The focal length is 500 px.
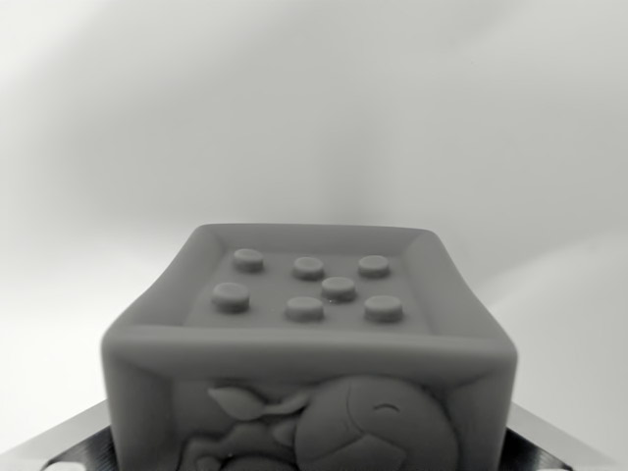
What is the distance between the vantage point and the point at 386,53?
0.392 feet

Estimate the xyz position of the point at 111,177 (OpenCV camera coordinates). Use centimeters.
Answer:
(-5.4, -1.5, 12.9)

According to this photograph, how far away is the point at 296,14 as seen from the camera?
117 mm

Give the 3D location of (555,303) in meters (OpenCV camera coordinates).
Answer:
(0.065, 0.018, 0.138)

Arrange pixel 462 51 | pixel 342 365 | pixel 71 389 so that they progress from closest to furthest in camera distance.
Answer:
pixel 342 365 → pixel 462 51 → pixel 71 389

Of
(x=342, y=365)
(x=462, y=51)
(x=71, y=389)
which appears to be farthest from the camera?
(x=71, y=389)

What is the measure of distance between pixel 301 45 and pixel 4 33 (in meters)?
0.071

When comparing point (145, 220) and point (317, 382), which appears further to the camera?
point (145, 220)

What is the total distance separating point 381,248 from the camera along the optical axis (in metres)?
0.103

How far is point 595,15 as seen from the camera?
0.382 feet

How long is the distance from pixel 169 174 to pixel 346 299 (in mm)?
68

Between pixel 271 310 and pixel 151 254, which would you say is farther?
pixel 151 254

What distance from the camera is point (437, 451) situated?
74mm

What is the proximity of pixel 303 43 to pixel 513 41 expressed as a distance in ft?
0.163

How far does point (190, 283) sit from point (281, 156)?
52 millimetres

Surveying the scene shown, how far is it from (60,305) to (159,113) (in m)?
0.062

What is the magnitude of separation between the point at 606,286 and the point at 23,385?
16.9cm

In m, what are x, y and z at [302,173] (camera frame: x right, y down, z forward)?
(-0.005, -0.017, 0.128)

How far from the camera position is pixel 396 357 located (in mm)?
69

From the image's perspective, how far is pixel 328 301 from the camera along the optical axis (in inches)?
3.27

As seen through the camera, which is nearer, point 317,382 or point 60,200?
point 317,382

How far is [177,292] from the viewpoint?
8.2 cm

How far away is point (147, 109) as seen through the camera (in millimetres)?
124
